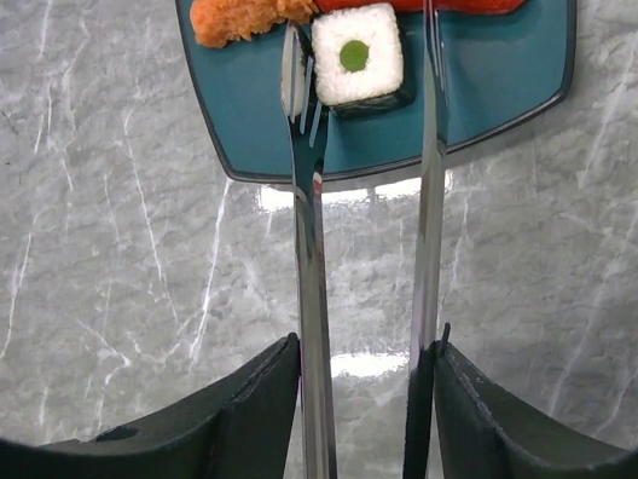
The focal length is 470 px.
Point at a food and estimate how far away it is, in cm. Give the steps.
Position in the image: (355, 41)
Edges: (316, 68), (401, 53)
Span in the image = sqrt((401 - 316)^2 + (68 - 53)^2) = 86 px
Real span ≈ 3.9 cm
Depth = focal length * real span / span in the image = 470 * 3.9 / 86 = 21.3 cm
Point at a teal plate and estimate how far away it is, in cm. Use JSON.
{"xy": [511, 61], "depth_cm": 20.9}
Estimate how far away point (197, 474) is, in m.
0.069
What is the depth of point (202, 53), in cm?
23.8
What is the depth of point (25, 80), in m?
0.284
